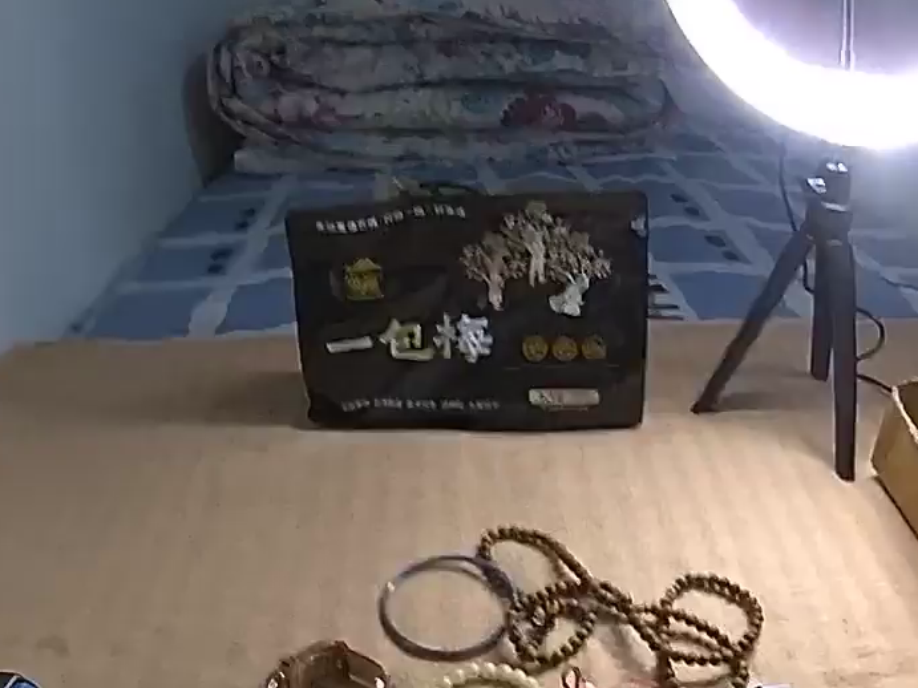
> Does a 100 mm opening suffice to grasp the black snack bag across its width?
No.
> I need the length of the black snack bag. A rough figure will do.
234 mm.
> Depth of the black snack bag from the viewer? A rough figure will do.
539 mm.
